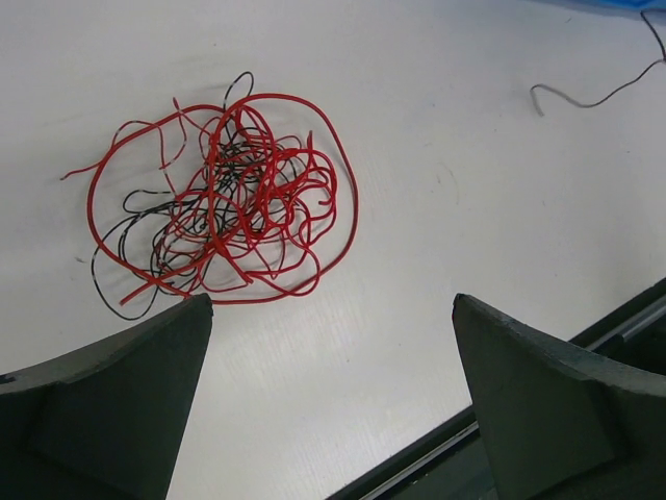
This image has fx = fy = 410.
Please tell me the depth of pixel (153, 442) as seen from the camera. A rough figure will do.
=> 10 cm
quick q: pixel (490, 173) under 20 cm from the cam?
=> no
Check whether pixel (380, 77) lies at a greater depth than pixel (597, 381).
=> yes
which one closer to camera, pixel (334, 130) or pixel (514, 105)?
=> pixel (334, 130)
